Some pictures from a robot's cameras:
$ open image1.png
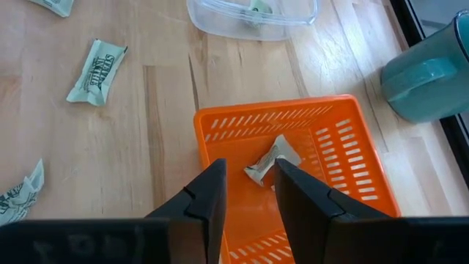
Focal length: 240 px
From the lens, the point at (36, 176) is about 16.0 cm away.
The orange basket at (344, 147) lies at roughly 22.6 cm from the camera.
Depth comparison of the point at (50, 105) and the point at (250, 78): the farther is the point at (250, 78).
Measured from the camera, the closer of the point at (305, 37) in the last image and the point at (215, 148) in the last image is the point at (215, 148) in the last image.
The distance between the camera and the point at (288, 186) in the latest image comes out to 8.9 cm.
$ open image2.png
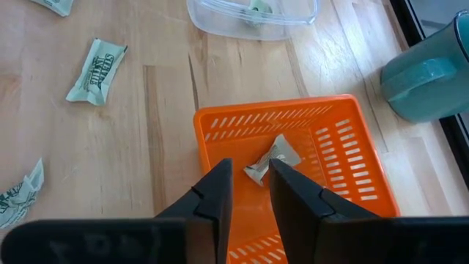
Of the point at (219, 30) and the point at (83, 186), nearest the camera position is the point at (83, 186).
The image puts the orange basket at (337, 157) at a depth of 23.3 cm.
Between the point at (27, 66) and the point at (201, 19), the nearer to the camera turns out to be the point at (27, 66).
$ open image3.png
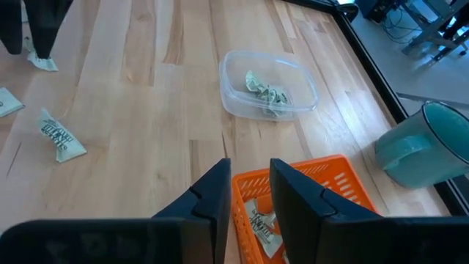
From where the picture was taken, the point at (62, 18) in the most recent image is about 26.2 cm away.
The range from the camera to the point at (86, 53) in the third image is 31.2 cm.
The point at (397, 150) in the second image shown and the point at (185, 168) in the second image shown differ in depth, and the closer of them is the point at (185, 168) in the second image shown.
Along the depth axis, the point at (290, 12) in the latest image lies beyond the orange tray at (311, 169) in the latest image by 29.7 cm.
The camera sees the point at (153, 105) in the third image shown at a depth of 30.3 cm.
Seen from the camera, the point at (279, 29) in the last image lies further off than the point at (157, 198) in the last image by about 26.4 cm.
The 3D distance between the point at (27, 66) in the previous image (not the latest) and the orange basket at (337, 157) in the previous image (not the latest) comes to 27.6 cm.
